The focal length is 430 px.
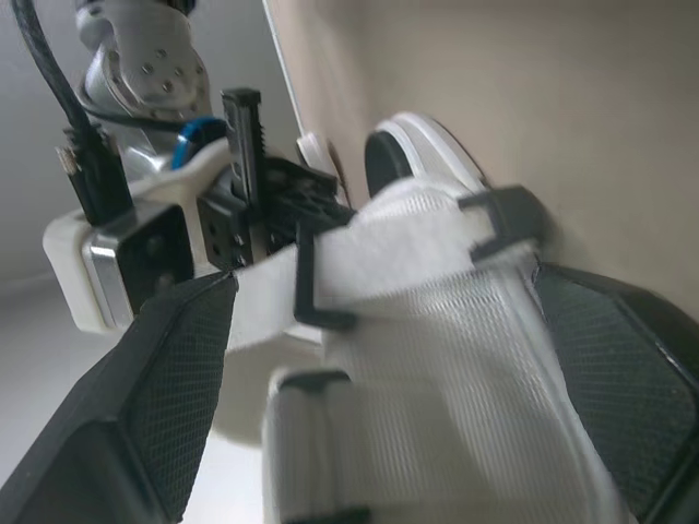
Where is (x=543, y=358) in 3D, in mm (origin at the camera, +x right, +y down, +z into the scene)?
(42, 22, 96)

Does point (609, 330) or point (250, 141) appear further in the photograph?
point (250, 141)

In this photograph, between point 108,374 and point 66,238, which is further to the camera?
point 66,238

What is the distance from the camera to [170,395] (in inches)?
2.63

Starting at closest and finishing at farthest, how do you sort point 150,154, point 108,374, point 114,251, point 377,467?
point 108,374
point 377,467
point 114,251
point 150,154

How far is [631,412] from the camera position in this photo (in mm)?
70

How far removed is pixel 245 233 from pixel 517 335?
4.17 inches

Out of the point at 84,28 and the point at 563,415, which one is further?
the point at 84,28

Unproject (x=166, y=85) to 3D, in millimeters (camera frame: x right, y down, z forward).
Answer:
(-96, -89, 219)

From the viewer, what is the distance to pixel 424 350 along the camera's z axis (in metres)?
0.103

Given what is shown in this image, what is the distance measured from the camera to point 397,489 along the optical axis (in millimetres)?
81

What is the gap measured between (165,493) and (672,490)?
0.075 metres

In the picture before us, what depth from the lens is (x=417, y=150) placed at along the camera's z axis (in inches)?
5.42

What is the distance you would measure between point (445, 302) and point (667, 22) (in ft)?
0.223

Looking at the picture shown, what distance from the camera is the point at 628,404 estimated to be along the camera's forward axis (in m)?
0.071

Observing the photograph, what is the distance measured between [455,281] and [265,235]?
0.290ft

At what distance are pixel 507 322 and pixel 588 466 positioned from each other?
1.31 inches

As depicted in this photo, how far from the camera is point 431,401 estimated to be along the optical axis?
0.095m

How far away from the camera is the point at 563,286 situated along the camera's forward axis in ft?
0.289

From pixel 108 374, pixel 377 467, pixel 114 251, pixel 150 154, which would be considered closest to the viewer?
pixel 108 374

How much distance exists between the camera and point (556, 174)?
99 millimetres

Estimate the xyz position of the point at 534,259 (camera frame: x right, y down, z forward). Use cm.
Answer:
(4.6, 0.0, 11.0)

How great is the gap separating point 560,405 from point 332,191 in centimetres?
12.1
